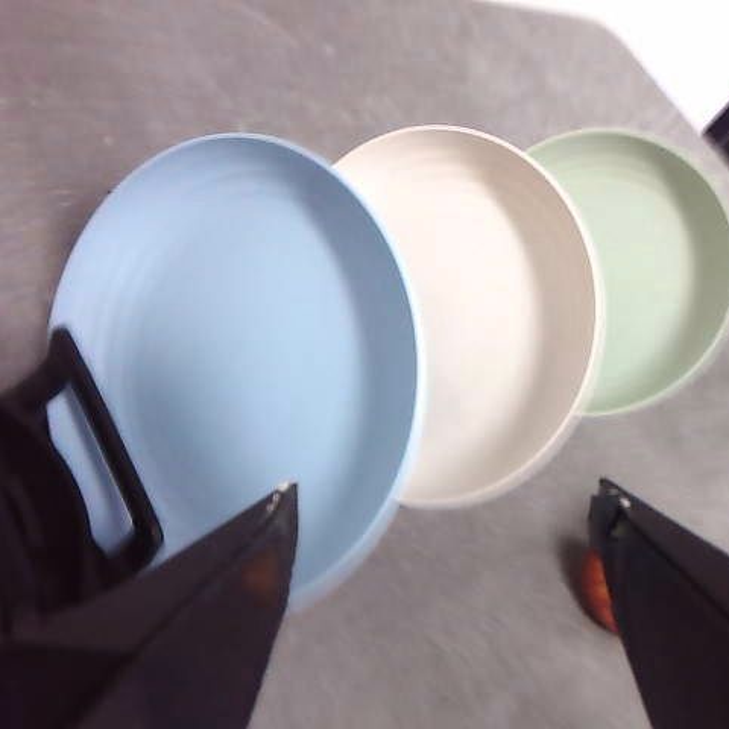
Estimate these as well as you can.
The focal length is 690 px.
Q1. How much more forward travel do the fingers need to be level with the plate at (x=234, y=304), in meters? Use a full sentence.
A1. Only counting the approach direction, the plate at (x=234, y=304) is forward of the fingertip plane by 0.196 meters.

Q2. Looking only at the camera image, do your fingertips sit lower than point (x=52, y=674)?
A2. No.

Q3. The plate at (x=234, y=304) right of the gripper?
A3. No.

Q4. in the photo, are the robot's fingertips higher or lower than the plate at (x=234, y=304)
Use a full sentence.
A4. The robot's fingertips are lower in the photo.

